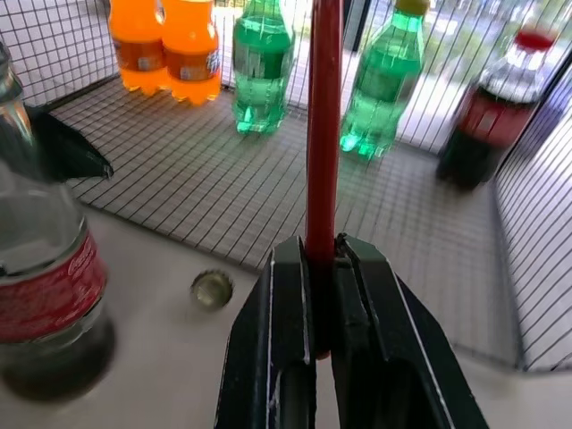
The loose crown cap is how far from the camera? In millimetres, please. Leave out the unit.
242
